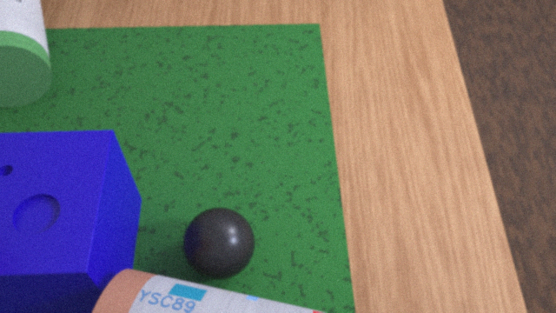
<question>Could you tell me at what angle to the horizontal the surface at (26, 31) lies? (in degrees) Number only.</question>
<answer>49</answer>
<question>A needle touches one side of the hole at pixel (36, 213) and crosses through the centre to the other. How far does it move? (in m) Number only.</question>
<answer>0.02</answer>
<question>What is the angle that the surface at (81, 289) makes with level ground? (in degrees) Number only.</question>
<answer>90</answer>
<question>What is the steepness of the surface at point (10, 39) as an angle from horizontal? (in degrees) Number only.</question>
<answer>27</answer>
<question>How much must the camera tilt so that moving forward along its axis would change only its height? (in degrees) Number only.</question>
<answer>35</answer>
